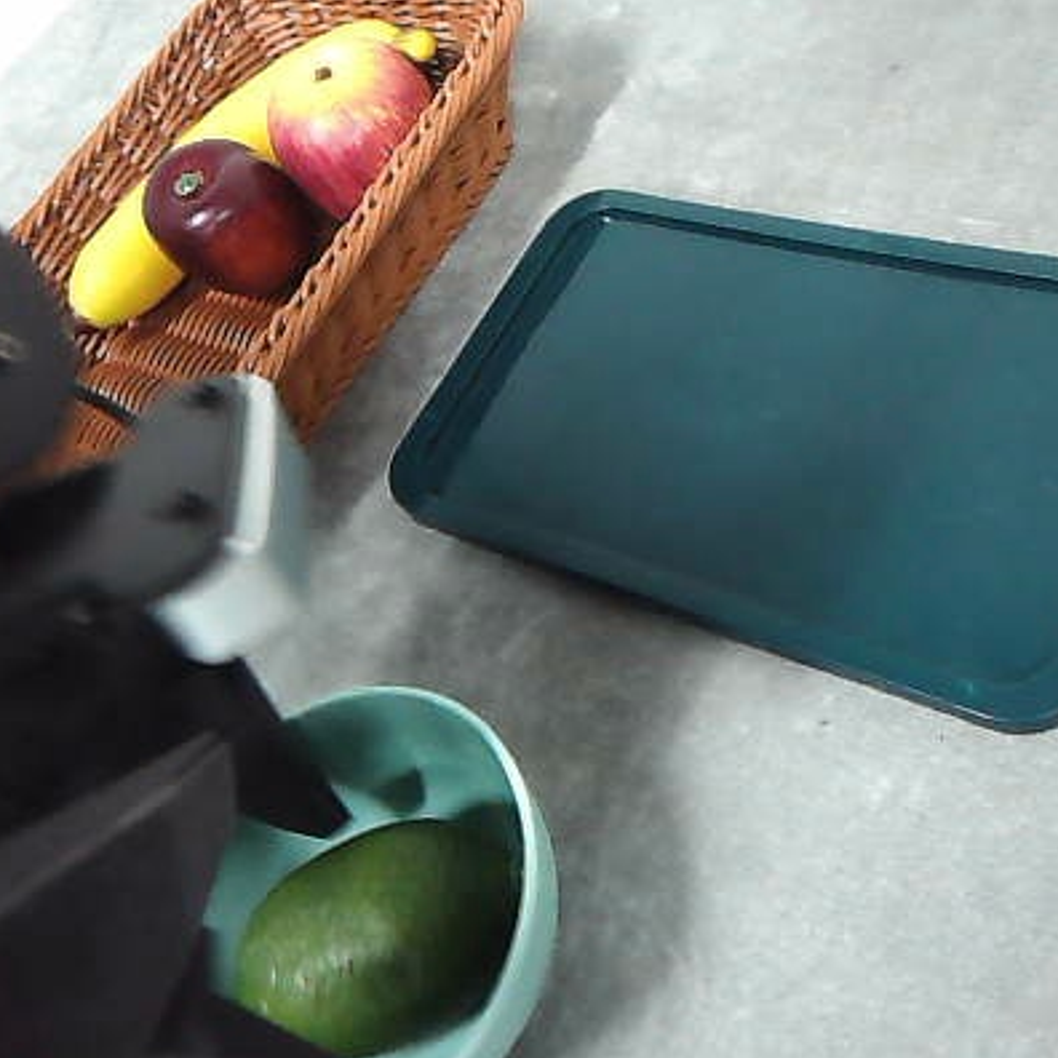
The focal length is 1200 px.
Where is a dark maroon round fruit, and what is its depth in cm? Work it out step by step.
Pixel: (233, 220)
Opposite edges: (179, 267), (277, 169)
Apparent size = sqrt((277 - 179)^2 + (267 - 169)^2) = 139 px
True size ≈ 5.7 cm
Depth = focal length * true size / apparent size = 1200 * 5.7 / 139 = 49.2 cm
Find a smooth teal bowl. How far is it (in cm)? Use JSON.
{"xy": [404, 754], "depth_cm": 35.7}
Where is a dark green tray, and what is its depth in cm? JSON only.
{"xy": [874, 452], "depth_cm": 39.5}
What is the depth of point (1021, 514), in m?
0.36
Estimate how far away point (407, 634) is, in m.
0.42
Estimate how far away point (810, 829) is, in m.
0.34
